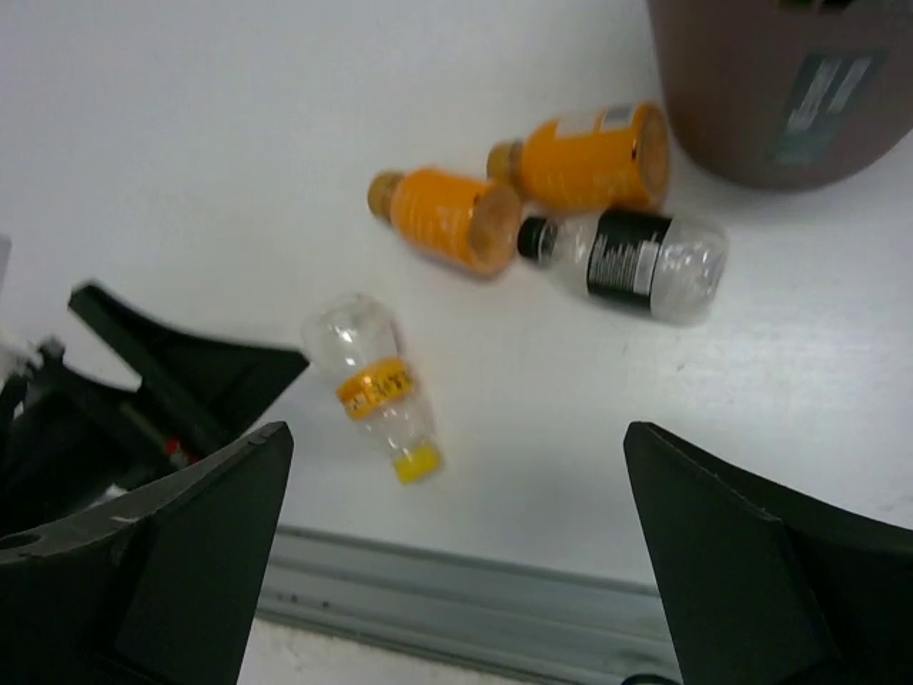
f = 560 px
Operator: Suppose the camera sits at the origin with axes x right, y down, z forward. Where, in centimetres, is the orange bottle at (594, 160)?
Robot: (8.2, -11.7, 35.1)
